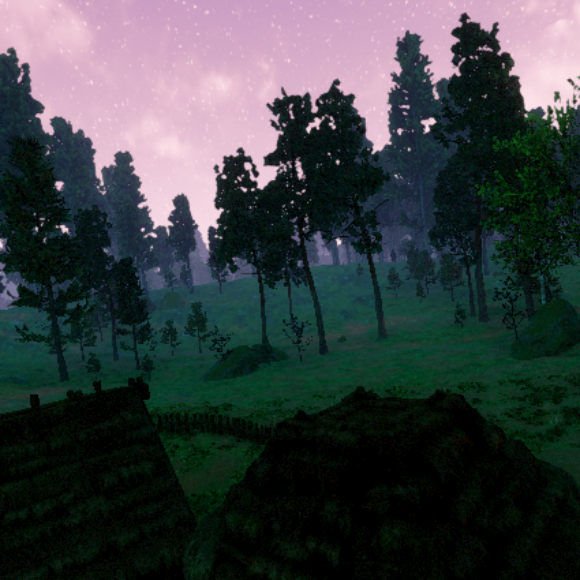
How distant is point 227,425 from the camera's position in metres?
28.7

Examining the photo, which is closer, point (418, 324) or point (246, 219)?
point (246, 219)

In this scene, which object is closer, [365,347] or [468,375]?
[468,375]

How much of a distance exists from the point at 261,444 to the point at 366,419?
1914 cm

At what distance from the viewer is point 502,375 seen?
36.0 metres

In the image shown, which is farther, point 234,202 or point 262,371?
point 234,202

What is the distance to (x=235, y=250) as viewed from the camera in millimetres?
62987

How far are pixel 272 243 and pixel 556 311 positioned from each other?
3697cm

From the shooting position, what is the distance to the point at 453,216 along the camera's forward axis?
6725 centimetres

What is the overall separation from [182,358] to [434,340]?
3899cm

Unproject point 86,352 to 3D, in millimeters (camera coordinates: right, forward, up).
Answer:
(-35802, 78551, -11287)

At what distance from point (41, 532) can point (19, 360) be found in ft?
237

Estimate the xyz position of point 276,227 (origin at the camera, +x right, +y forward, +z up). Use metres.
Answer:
(-1.80, 62.70, 8.74)

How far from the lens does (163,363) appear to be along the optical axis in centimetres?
6755

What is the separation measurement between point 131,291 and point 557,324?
54.8 m

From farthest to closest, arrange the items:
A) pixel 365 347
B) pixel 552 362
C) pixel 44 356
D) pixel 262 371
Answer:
1. pixel 44 356
2. pixel 365 347
3. pixel 262 371
4. pixel 552 362

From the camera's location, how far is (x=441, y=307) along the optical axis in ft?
250

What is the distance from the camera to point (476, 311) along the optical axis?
232 ft

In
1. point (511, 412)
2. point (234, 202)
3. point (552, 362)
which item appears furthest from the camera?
point (234, 202)

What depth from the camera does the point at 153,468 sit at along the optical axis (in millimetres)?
14159

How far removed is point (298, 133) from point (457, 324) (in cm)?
3633

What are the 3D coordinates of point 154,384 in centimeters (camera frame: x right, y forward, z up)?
(-1756, 5733, -1242)

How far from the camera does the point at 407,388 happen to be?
36.6 m
